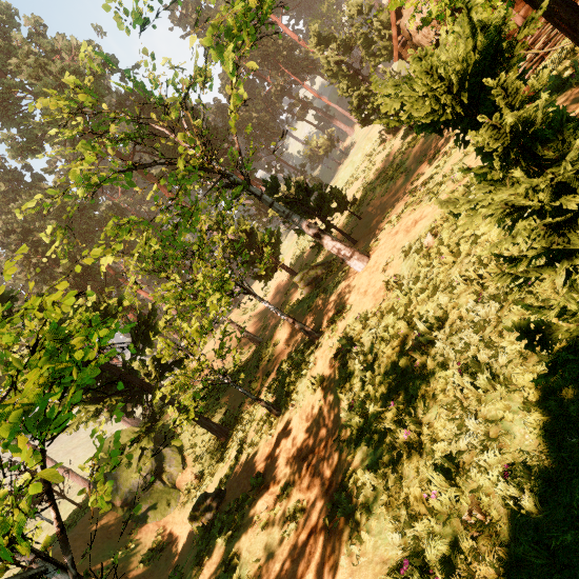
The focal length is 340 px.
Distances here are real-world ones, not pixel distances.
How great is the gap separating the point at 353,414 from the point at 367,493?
2200mm

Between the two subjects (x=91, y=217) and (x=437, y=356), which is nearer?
(x=437, y=356)

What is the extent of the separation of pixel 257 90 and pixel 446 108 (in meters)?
62.5

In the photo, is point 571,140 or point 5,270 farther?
point 5,270

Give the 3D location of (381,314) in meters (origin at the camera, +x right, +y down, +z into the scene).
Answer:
(2.70, 0.71, 9.96)

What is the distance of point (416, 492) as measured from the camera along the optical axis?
4.93 metres

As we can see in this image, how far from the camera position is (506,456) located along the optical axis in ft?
13.4

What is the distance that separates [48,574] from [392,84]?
6335mm

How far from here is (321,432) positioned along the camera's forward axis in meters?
9.63

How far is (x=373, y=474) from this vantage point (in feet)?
19.6

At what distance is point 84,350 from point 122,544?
57.2ft

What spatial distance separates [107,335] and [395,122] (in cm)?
337

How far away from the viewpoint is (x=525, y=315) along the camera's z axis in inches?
206

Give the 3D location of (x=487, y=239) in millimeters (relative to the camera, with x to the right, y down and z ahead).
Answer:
(4245, -1080, 7262)

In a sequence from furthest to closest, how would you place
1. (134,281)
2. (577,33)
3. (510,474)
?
(134,281) → (577,33) → (510,474)

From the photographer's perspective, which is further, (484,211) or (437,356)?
(437,356)

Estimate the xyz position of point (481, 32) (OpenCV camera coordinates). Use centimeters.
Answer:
(94, -126, 162)

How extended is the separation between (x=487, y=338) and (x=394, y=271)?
566cm

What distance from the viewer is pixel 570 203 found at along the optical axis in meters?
1.68

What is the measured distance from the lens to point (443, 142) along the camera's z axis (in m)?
15.9

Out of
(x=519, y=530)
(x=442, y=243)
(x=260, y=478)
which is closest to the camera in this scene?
(x=519, y=530)

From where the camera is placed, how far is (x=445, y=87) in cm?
186

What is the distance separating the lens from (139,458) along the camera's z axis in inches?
581
